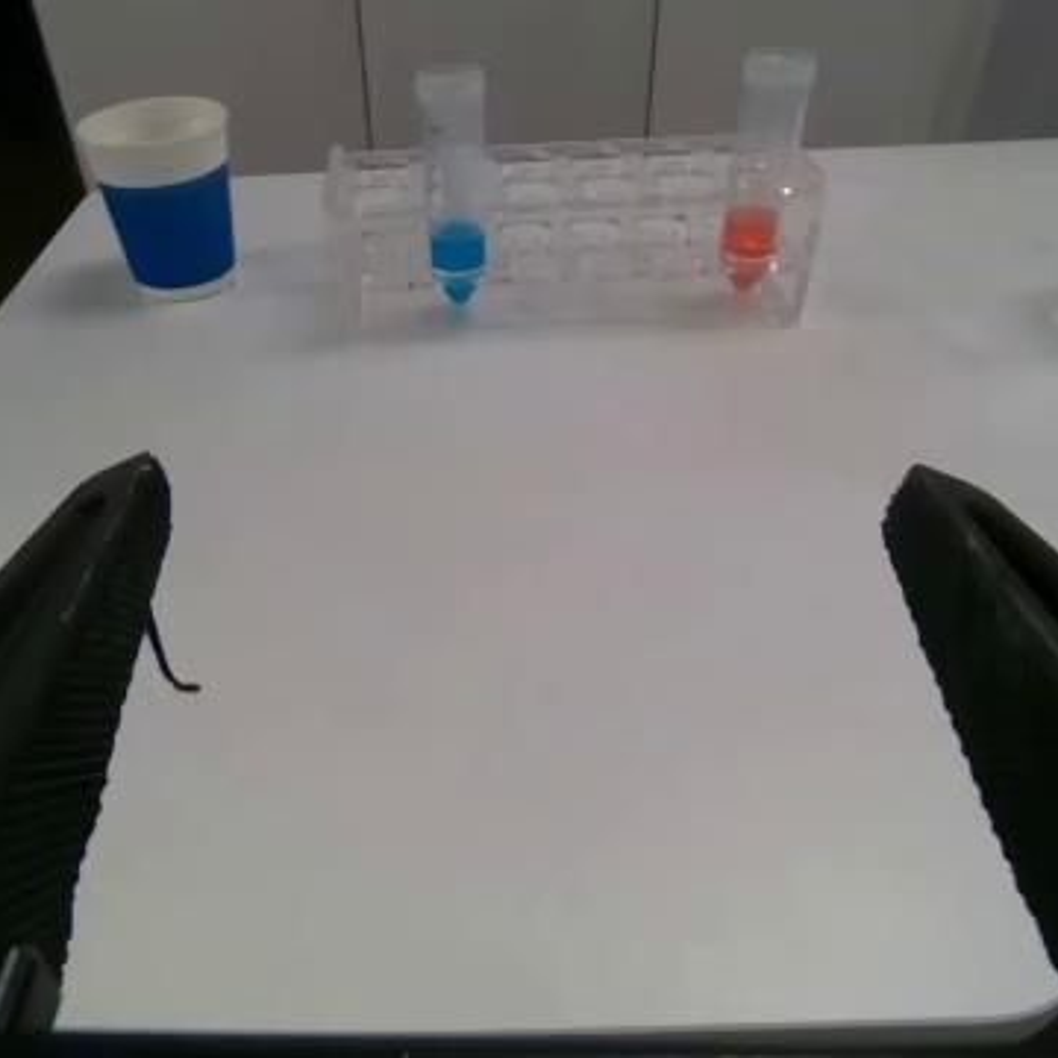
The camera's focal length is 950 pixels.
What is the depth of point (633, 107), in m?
1.330
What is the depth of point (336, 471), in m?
0.409
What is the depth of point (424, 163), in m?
0.461
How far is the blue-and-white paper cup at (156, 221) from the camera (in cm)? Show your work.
Real size ~ 10.7 cm
Edge pixels: (151, 98), (160, 298)
Size in pixels = sqrt((160 - 151)**2 + (298 - 98)**2) = 200 px
Depth = focal length * real size / size in pixels = 950 * 10.7 / 200 = 50.8 cm
